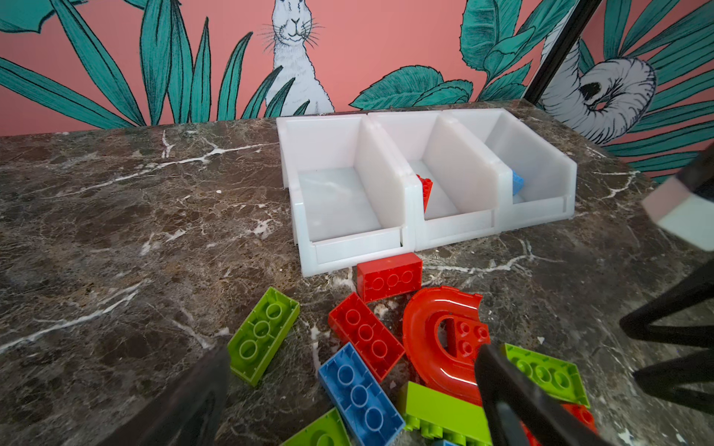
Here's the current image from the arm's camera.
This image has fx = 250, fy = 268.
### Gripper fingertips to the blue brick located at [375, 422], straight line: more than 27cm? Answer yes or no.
No.

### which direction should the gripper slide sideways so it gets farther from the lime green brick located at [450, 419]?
left

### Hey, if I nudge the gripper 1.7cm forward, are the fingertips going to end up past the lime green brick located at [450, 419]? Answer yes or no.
No.

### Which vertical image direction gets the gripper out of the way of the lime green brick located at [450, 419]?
up

